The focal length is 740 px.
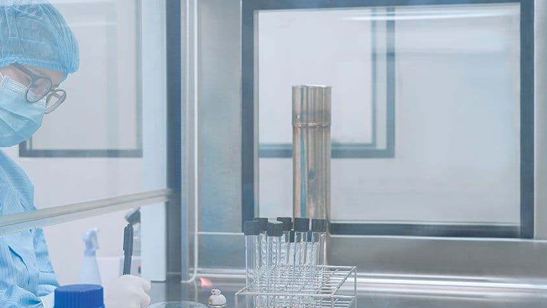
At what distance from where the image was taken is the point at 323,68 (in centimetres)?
165

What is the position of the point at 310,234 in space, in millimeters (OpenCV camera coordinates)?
(70, 153, 1410)

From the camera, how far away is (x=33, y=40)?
4.54 ft

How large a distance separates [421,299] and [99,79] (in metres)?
0.80

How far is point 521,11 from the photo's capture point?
155 cm

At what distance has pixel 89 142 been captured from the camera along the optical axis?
1.51 metres

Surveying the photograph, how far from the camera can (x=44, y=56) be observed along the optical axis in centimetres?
141

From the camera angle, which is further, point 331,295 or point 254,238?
point 254,238

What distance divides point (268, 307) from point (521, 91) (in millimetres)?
741

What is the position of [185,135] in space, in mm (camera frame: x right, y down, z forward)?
(-205, -44, 1723)

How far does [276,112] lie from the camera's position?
5.41ft

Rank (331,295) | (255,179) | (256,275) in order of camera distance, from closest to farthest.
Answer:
(331,295)
(256,275)
(255,179)

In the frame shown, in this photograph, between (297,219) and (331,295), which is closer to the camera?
(331,295)

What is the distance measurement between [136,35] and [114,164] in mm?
299

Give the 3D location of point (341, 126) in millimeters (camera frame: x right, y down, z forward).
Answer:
(149, -60, 1626)

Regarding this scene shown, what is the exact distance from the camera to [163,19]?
5.64ft

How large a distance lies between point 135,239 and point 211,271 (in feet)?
0.61

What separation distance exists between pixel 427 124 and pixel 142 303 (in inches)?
28.6

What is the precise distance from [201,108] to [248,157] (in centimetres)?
16

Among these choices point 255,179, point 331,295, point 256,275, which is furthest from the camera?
point 255,179

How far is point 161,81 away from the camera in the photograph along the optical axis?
1.72 meters

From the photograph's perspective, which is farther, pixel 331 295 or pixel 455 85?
pixel 455 85

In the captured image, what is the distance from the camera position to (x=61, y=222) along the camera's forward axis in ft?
4.38
